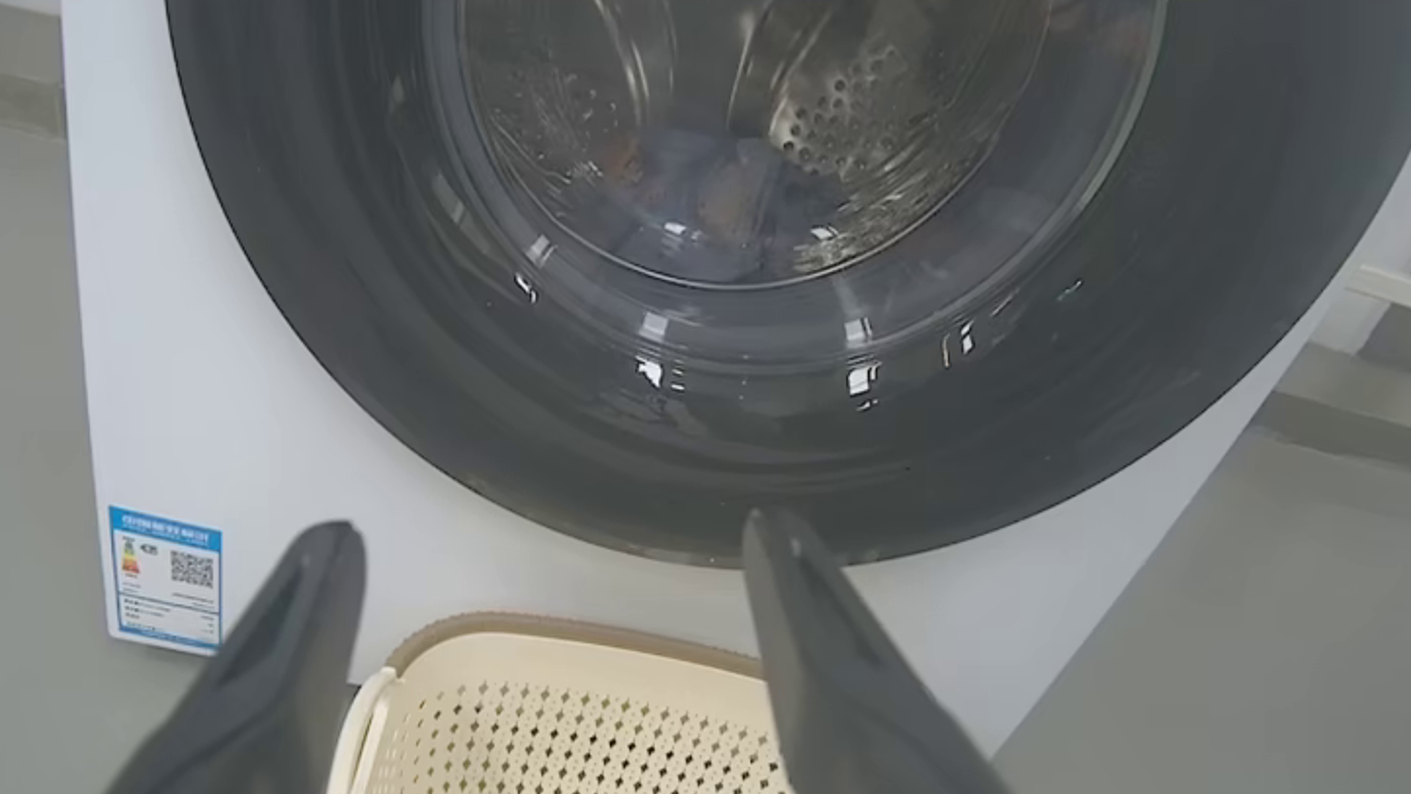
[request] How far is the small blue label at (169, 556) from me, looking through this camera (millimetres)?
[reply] 537 mm
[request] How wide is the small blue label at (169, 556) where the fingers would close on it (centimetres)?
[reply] 6.5 cm
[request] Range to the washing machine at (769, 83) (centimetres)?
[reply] 40.6 cm
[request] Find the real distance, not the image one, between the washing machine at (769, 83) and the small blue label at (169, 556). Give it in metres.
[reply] 0.408 m
